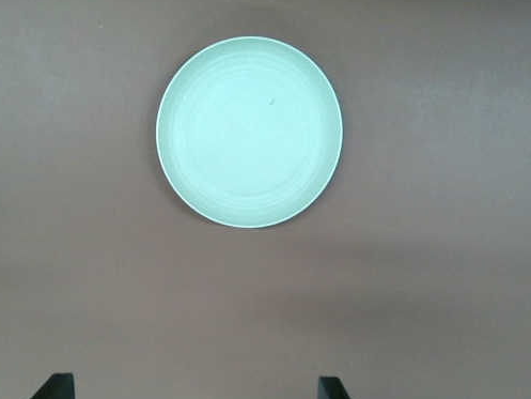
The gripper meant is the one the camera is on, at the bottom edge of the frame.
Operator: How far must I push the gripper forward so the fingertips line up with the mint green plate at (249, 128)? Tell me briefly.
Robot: Approximately 372 millimeters.
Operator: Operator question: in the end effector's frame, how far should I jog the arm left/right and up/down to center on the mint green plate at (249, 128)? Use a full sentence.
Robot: The gripper should go 42 millimeters to the right and 150 millimeters up.
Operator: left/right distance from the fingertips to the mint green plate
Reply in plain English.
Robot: Roughly 42 millimeters to the right for the mint green plate.
